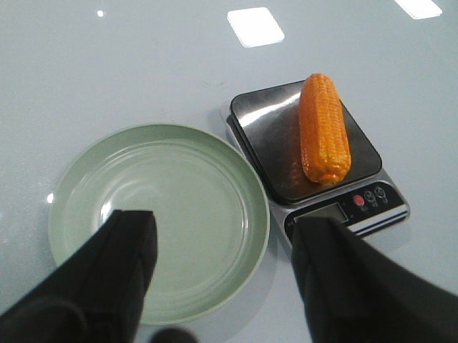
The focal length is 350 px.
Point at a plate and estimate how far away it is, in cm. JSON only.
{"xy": [177, 171], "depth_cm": 36.8}
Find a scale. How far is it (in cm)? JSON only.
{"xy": [366, 201], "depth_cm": 37.1}
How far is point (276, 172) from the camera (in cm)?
35.3
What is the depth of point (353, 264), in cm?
8.6
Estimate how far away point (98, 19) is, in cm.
48.6
